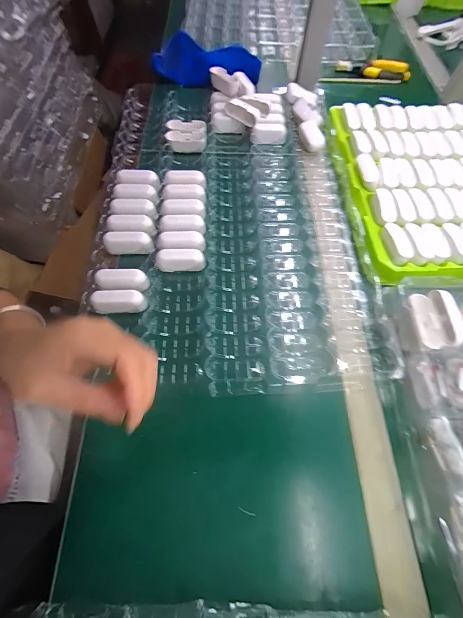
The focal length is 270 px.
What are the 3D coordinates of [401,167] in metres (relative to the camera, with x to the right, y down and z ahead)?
(0.300, -0.249, 0.458)

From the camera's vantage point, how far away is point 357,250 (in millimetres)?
391

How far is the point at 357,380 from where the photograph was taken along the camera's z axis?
0.32 meters

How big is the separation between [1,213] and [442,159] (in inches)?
40.20

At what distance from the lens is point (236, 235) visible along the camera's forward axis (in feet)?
1.38

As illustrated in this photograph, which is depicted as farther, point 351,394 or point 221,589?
point 351,394

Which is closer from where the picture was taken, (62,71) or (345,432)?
(345,432)

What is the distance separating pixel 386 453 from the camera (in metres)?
0.30

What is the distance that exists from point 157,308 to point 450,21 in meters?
1.10

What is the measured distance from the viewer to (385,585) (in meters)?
0.25

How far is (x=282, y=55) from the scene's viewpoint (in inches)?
25.71

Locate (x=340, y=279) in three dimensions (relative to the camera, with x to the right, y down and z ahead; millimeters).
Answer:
(158, -43, 382)

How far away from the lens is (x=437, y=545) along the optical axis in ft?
0.85

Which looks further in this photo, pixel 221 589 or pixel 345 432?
pixel 345 432

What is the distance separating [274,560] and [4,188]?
928mm

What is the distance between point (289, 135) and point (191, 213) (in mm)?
265

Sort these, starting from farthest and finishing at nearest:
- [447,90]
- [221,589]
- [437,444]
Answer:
[447,90] → [437,444] → [221,589]

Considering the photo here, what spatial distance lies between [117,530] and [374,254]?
1.478 ft

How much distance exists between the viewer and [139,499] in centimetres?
28.5

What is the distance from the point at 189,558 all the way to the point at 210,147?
567mm

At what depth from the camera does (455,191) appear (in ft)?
1.40

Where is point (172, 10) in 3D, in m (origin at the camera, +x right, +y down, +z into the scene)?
(-0.184, -0.949, 0.859)

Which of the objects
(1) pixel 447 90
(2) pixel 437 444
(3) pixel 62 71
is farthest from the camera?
(3) pixel 62 71
